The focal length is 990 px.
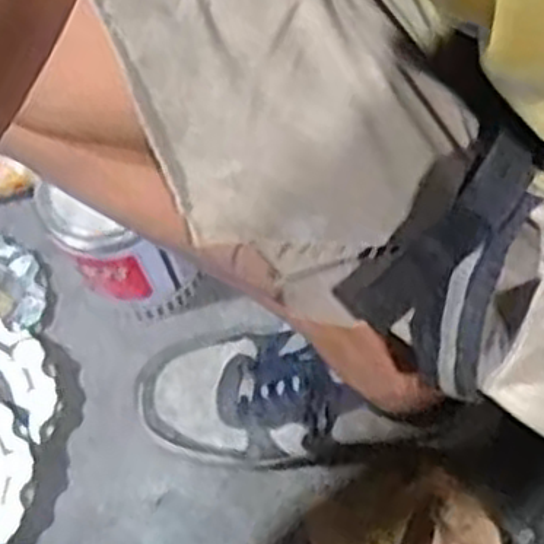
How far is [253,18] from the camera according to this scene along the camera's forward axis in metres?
0.498

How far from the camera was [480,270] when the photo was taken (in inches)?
17.89

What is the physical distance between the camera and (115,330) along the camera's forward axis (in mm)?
817

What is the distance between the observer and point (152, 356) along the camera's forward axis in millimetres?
791

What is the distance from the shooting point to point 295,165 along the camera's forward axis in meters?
0.514

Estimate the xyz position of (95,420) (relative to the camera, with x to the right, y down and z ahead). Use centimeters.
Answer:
(-13.6, 11.5, 78.1)

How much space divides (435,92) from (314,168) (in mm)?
84

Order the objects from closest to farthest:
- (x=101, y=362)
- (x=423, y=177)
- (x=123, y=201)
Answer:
(x=423, y=177) < (x=123, y=201) < (x=101, y=362)

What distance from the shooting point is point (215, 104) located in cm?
49.9

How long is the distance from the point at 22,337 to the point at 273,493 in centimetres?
22.7

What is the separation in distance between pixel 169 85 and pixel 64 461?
371mm

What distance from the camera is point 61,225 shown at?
0.719 metres

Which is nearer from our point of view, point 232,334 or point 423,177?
point 423,177

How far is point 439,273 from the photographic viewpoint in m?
0.476

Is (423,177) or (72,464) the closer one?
(423,177)

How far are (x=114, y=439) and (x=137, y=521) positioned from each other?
0.225 feet

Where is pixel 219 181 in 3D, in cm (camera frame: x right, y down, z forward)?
(-2.8, -4.8, 52.3)

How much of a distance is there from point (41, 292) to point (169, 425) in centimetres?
18.2

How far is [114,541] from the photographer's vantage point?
2.395 feet

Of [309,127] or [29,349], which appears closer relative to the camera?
[309,127]

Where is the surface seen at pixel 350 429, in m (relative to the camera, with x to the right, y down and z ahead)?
(0.054, 0.107, 0.671)

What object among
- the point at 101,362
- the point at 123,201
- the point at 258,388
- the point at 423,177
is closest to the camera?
the point at 423,177

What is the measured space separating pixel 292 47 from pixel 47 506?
41.5 cm
